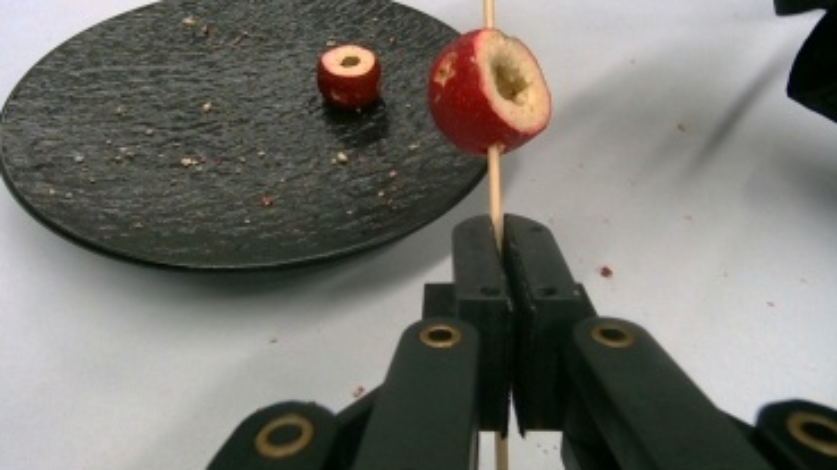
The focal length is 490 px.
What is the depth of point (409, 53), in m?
0.265
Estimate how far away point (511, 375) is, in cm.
8.4
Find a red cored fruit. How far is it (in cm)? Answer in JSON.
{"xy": [488, 96], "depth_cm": 9.1}
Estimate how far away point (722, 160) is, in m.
0.253
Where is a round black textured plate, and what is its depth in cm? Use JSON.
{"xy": [180, 155], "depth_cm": 20.3}
